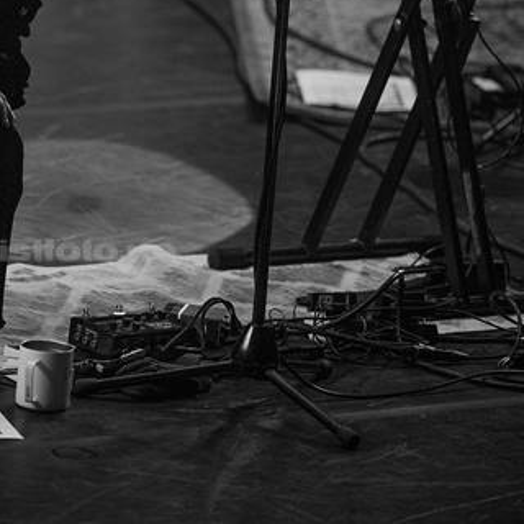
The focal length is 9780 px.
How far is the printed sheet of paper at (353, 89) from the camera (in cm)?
1773.6
